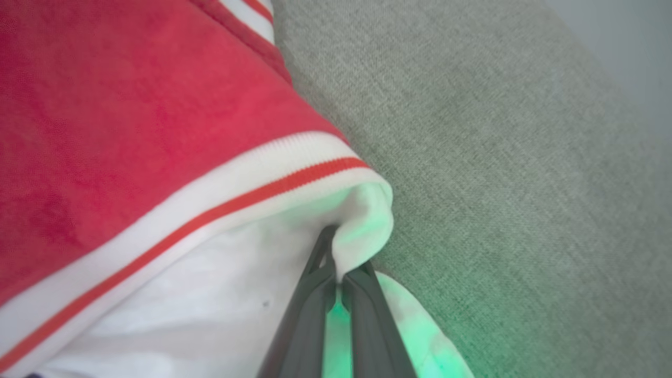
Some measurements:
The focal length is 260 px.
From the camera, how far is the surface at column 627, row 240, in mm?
The surface at column 627, row 240 sits about 98 millimetres away.

